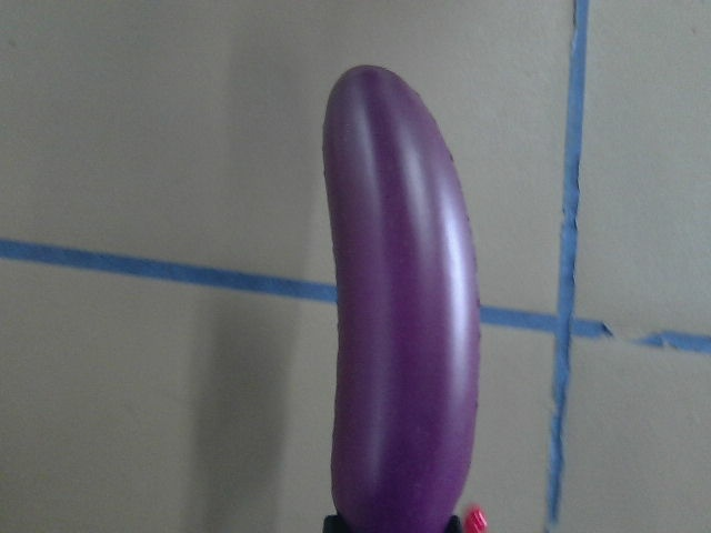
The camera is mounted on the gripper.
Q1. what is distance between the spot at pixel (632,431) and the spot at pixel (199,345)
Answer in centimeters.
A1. 24.6

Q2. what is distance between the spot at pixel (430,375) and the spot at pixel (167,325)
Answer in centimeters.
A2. 19.4

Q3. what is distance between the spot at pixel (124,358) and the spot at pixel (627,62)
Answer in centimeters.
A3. 33.6

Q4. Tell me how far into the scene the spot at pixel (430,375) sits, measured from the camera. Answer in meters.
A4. 0.127

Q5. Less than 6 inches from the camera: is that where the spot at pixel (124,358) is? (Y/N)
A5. N.

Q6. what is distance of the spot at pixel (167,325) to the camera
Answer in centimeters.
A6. 27.9

